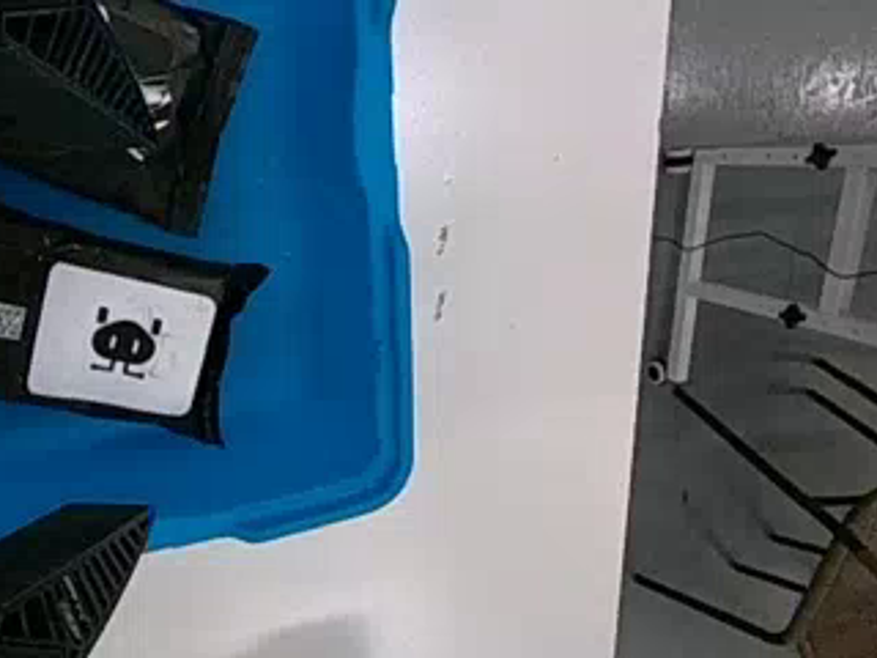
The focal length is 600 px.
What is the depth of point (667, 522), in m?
1.580
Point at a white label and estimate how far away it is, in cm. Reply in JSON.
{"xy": [124, 327], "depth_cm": 25.1}
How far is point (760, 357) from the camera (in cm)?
151.8
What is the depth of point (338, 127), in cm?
23.7
